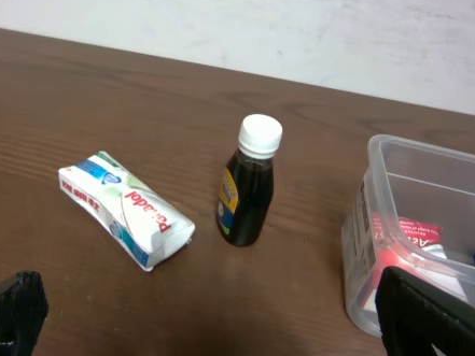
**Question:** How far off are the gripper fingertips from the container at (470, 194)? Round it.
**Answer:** That's about 29 centimeters.

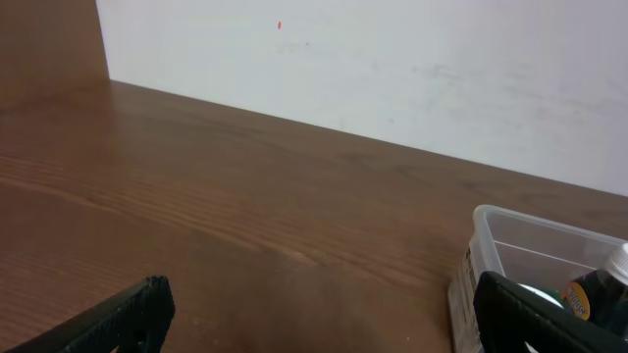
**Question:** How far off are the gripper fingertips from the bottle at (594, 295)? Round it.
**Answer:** That's about 26 centimeters.

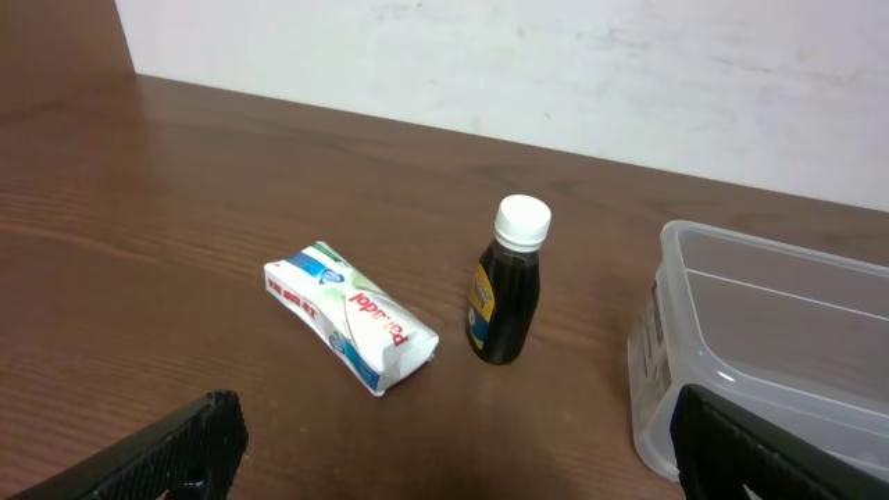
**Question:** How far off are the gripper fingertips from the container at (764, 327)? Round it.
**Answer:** That's about 30 centimeters.

